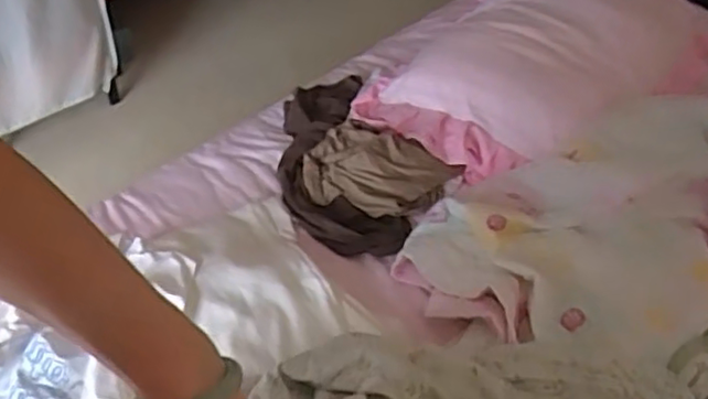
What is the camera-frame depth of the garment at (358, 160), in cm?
121.4
